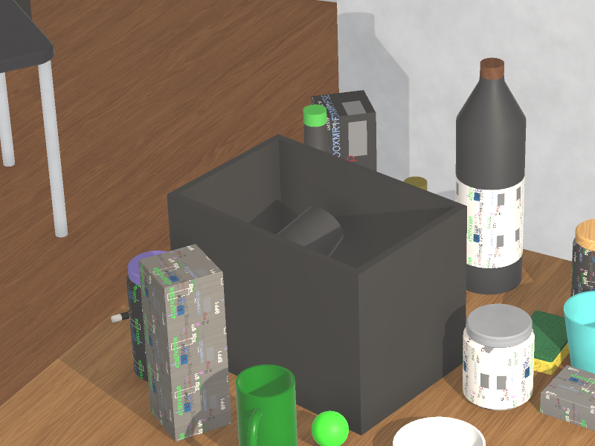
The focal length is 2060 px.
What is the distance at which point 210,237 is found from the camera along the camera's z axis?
2447mm

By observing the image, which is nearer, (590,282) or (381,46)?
(590,282)

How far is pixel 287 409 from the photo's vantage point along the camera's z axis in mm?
2319

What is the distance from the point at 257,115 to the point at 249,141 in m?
0.140

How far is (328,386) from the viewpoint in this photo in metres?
2.409

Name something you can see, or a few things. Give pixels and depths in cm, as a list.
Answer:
- bottle [491, 181]: 258.2 cm
- ball [329, 429]: 235.8 cm

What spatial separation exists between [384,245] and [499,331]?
211 mm

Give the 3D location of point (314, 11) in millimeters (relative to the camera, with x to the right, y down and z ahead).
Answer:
(48, -581, 5641)

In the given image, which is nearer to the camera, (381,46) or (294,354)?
(294,354)

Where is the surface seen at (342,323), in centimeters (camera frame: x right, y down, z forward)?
(5.1, 11.5, 234.6)

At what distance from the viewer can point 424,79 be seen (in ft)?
9.874

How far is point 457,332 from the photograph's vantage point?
249.5cm

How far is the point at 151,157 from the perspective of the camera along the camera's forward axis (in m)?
4.924

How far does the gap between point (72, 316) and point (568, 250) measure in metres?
1.573

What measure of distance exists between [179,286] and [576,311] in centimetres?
50.8

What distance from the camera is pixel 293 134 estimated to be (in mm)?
5009

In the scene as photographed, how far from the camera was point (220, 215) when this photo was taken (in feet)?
7.941

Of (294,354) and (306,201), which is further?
(306,201)
